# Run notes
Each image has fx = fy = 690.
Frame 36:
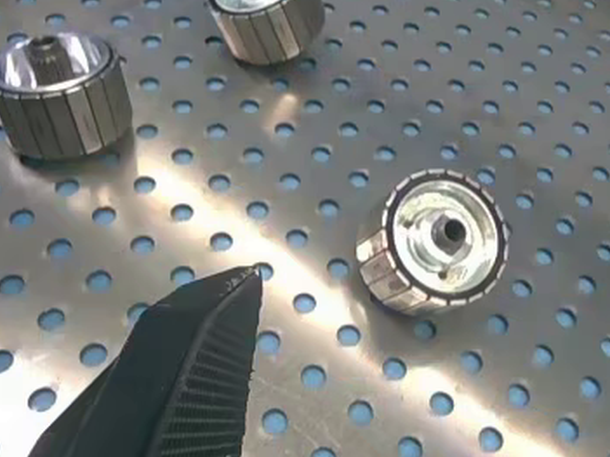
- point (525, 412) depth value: 19 centimeters
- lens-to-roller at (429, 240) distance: 19 centimeters
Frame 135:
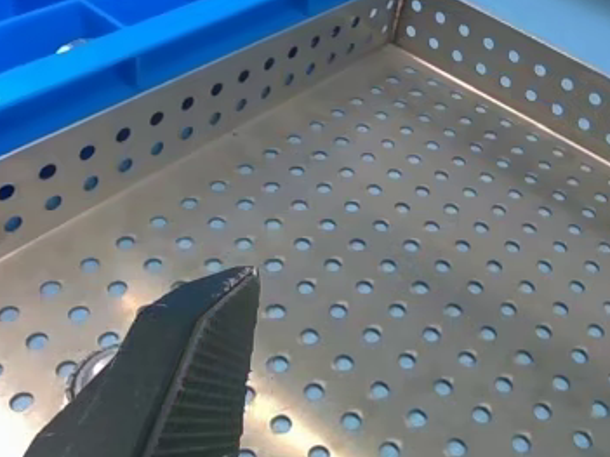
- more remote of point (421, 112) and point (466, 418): point (421, 112)
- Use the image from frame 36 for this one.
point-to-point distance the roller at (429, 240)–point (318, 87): 9 centimeters
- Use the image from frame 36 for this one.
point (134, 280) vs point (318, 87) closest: point (134, 280)
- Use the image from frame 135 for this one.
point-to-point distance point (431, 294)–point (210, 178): 11 centimeters
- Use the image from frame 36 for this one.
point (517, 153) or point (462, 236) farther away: point (517, 153)
